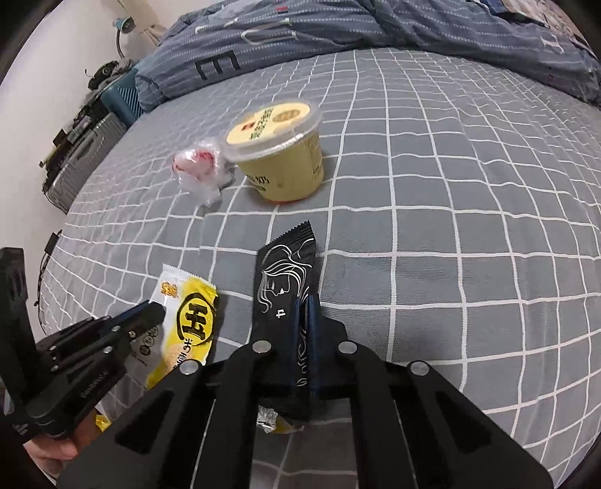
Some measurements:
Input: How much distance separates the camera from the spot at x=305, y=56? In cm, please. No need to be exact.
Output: 49 cm
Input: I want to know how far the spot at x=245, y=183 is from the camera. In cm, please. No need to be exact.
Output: 23 cm
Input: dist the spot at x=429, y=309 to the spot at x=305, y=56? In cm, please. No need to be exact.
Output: 68 cm
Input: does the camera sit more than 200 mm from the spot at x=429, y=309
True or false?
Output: false
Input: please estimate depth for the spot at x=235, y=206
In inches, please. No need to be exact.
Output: 8 in
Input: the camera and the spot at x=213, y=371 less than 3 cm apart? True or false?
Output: false
